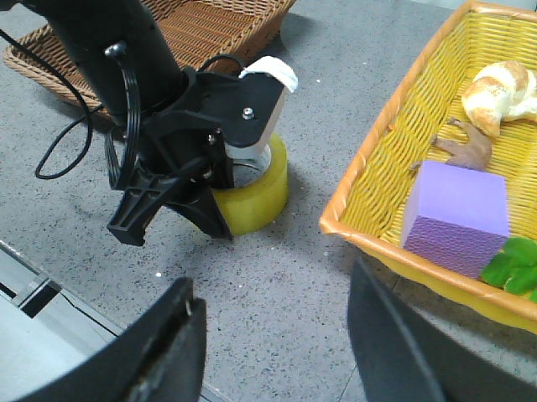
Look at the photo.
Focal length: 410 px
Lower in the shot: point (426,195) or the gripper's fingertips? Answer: The gripper's fingertips
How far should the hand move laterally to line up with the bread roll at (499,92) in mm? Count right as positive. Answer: 227
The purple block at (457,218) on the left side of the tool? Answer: No
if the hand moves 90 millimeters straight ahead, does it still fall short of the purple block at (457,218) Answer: Yes
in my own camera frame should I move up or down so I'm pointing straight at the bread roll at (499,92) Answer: up
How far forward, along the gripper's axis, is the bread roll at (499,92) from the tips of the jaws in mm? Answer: 326
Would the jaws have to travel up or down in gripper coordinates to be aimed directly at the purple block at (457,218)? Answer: down
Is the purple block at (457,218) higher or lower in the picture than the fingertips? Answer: Higher
